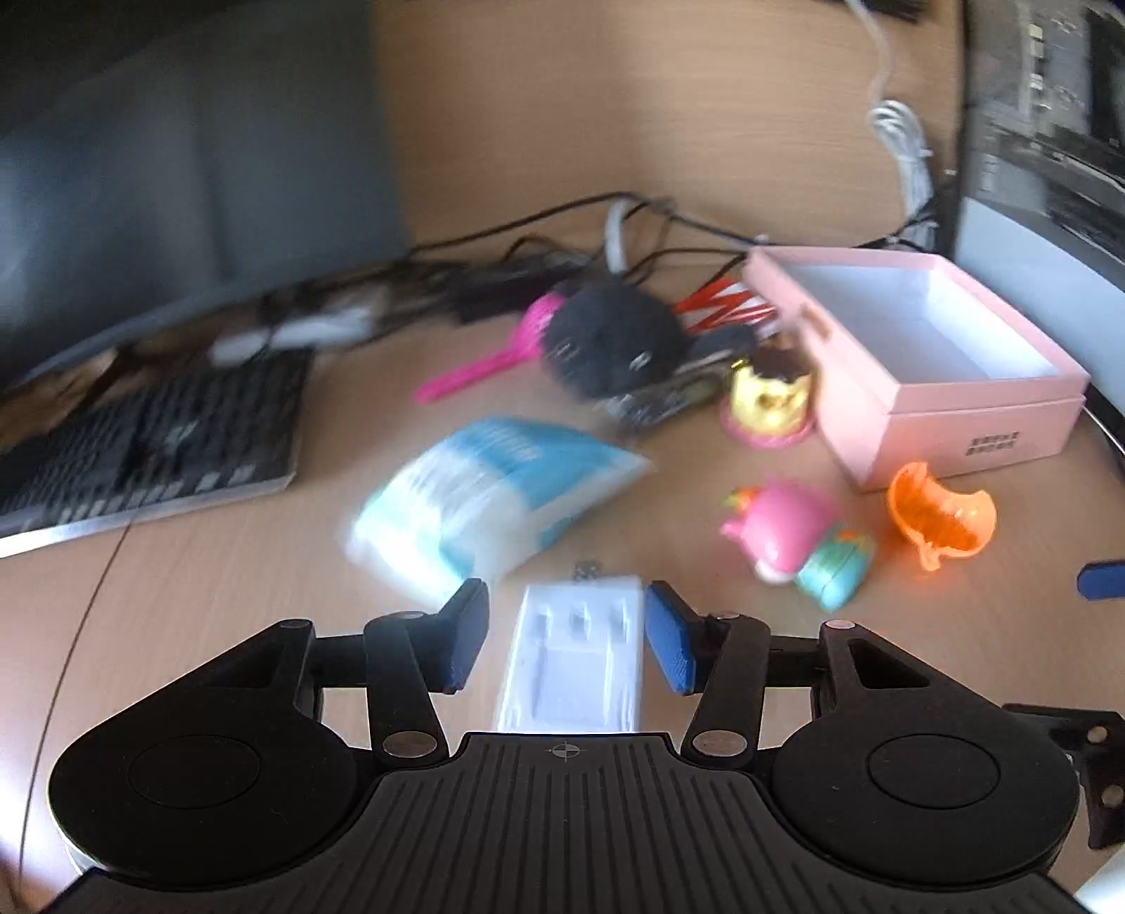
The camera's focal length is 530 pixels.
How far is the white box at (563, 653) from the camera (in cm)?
19.5
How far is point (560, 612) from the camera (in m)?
0.201
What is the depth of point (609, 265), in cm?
39.7
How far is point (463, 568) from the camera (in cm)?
20.9
